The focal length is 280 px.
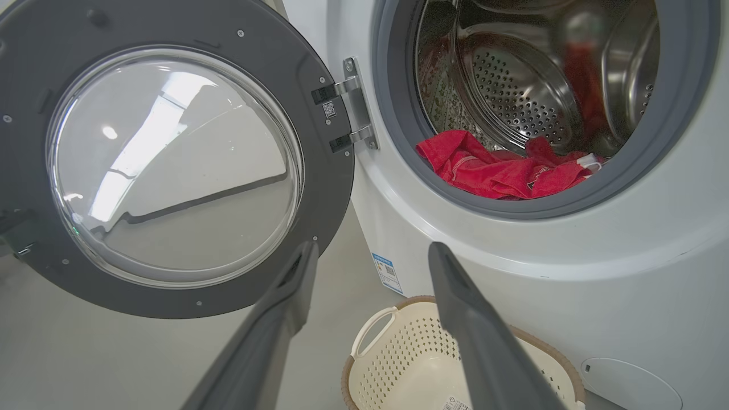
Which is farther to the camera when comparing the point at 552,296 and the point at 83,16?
the point at 552,296

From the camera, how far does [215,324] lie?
690 mm

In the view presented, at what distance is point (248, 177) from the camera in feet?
1.214

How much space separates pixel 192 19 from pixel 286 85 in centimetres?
11.8

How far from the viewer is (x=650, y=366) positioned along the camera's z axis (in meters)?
0.289

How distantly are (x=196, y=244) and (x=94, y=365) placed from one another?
534mm

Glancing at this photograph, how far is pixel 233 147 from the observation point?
0.348m

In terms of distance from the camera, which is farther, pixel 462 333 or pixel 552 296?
pixel 552 296

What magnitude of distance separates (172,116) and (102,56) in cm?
8.5

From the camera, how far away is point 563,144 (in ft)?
1.820

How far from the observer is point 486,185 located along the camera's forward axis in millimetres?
379

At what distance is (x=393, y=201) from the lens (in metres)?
0.470

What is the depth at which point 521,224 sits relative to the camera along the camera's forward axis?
0.340 meters

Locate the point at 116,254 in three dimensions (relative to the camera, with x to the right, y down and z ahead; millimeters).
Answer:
(-297, 58, 327)

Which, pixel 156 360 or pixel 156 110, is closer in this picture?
pixel 156 110

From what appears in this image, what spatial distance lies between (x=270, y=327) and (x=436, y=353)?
510mm

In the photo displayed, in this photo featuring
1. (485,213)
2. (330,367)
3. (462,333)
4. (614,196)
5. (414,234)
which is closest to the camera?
(462,333)

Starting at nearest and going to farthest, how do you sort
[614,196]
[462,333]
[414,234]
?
[462,333] < [614,196] < [414,234]

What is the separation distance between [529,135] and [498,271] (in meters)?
0.362

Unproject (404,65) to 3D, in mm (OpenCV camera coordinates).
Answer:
(56, -194, 379)

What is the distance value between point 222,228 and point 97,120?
0.179 m

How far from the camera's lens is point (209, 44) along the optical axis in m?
0.309

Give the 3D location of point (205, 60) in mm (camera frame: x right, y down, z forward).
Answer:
(-178, -166, 310)
